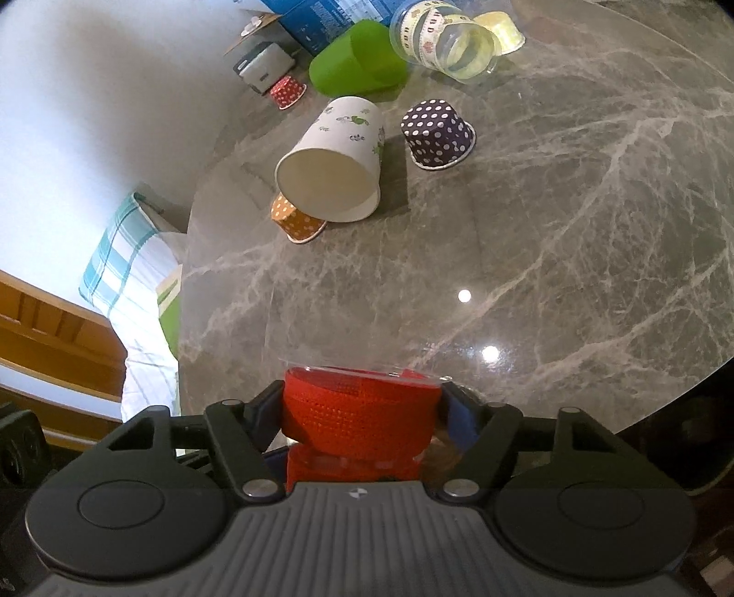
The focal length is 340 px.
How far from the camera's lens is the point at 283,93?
0.384m

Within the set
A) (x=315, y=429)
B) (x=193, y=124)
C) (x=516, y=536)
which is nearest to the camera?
(x=516, y=536)

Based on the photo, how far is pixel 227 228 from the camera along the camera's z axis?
1.192ft

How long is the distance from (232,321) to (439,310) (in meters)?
0.191

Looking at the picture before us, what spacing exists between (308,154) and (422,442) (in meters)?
0.167

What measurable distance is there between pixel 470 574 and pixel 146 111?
86.1 centimetres

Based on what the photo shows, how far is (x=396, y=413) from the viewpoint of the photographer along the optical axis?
104 millimetres

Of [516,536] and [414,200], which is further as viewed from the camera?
[414,200]

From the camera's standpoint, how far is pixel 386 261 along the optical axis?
0.212 meters

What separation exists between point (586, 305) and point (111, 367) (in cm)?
202.3

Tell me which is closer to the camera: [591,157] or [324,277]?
[591,157]

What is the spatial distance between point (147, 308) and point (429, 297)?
0.929 metres

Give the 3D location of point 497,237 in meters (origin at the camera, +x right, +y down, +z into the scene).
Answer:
(0.073, -0.038, 0.174)

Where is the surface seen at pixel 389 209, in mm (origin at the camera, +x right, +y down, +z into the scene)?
(17, -66, 226)

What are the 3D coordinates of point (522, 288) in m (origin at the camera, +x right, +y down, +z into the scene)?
(0.078, -0.009, 0.157)

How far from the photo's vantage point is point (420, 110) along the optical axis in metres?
0.201

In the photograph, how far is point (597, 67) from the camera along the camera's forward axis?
16.0 cm

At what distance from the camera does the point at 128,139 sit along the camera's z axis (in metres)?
0.590

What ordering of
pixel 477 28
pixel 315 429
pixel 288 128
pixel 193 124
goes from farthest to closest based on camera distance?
pixel 193 124 > pixel 288 128 > pixel 477 28 > pixel 315 429

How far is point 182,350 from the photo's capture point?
332mm

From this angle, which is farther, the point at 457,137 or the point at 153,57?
the point at 153,57

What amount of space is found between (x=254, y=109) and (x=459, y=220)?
0.478m

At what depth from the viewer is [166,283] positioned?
59.1 cm
